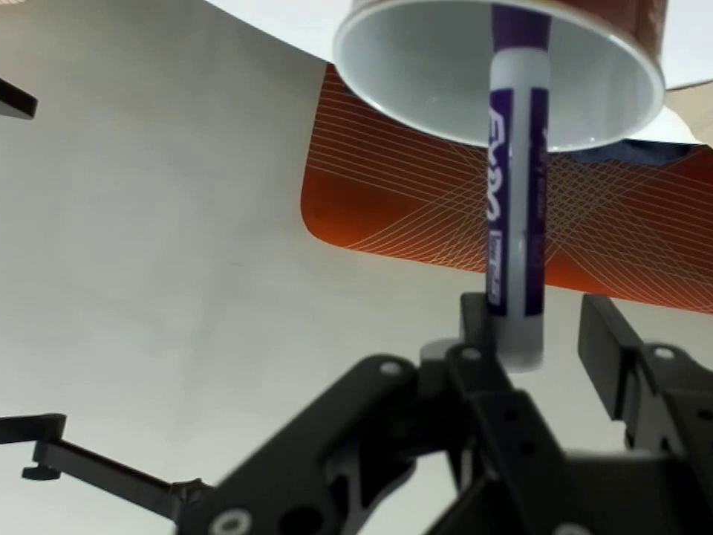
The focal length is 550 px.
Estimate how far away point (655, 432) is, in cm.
10.5
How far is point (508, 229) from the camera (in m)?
0.154
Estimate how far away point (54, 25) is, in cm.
107.8
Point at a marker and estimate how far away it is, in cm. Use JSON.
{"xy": [518, 200], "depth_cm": 15.4}
